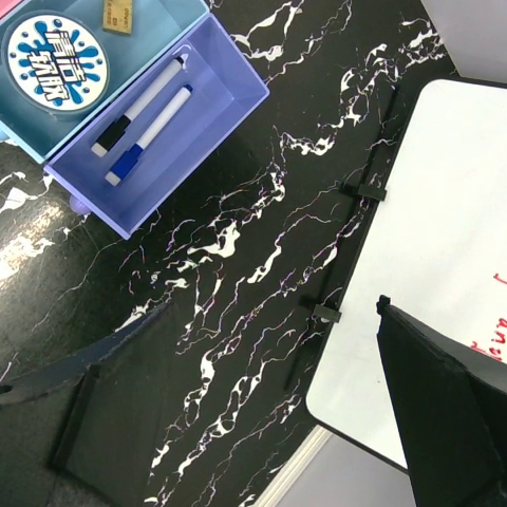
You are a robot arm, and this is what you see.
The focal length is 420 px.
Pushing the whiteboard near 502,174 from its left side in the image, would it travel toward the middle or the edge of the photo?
the edge
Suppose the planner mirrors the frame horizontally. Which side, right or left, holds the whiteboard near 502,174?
left
